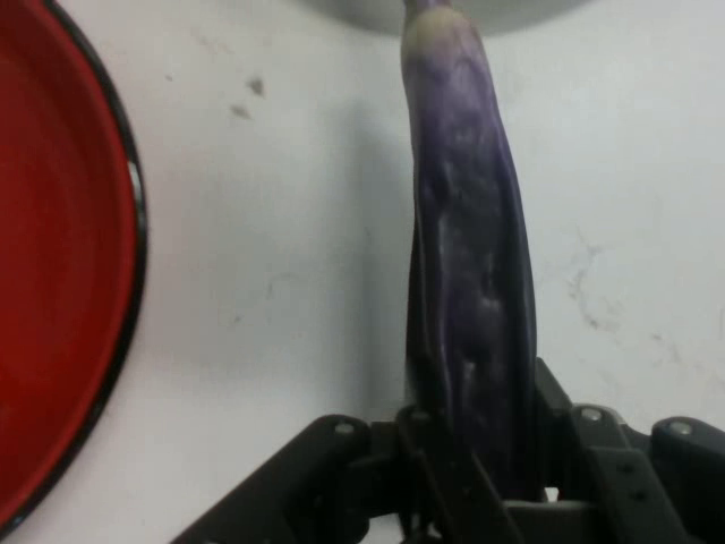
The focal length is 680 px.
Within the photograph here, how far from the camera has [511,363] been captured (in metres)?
0.157

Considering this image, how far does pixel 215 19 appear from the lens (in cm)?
26.7

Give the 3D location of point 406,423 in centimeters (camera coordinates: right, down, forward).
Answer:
(0.8, 2.9, 13.2)

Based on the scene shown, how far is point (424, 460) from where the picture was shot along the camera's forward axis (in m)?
0.114

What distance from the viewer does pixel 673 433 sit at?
0.446 feet

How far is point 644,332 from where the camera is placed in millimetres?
256

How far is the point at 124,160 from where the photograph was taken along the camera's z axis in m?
0.241

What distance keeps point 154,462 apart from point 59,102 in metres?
0.135

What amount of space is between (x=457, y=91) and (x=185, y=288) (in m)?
0.134

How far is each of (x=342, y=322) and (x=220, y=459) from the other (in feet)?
0.218

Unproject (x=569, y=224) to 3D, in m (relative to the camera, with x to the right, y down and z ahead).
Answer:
(0.078, -0.017, 0.260)

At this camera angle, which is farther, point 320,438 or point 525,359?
point 525,359

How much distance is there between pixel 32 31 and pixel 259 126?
0.084 metres

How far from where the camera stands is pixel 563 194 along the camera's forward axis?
0.856 ft

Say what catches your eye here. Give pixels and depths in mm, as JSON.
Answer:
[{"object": "eggplant", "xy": [470, 285], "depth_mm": 161}, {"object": "red plate", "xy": [58, 261], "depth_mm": 253}]

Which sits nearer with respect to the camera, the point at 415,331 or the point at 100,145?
the point at 415,331

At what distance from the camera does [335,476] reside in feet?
0.409
